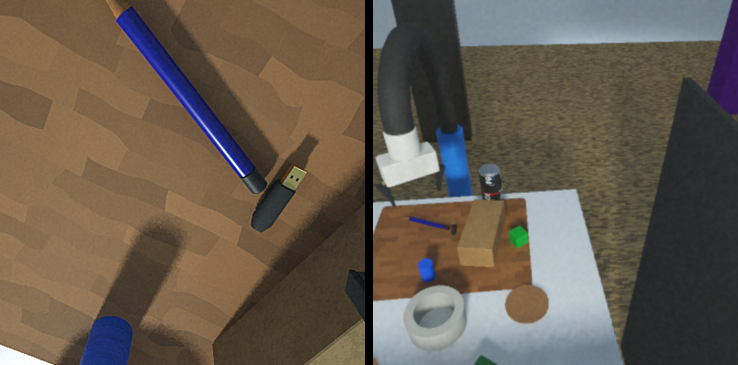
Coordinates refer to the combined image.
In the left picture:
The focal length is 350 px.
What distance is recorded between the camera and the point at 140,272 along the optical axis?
227mm

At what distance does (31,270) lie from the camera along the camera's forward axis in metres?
0.23

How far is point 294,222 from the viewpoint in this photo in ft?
0.70

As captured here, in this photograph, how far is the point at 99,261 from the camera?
22.4 centimetres

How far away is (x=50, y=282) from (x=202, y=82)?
0.16 m

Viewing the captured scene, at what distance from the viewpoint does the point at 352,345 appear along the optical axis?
0.17 meters

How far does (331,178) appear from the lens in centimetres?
20.1

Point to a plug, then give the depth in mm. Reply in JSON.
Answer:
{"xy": [276, 198], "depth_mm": 194}

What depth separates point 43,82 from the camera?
0.18 m

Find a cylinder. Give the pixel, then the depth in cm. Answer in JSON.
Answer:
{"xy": [104, 360], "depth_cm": 20.9}

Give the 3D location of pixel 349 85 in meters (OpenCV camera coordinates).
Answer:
(0.086, -0.050, 0.181)

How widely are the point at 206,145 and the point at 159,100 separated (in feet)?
0.11

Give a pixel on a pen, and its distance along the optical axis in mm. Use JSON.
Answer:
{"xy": [181, 88], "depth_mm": 172}

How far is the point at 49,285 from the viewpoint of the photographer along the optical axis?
232 millimetres

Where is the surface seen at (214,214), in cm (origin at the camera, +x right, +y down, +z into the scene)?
(1.9, 1.9, 21.1)

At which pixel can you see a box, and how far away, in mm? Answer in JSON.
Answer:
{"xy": [322, 322], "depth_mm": 181}
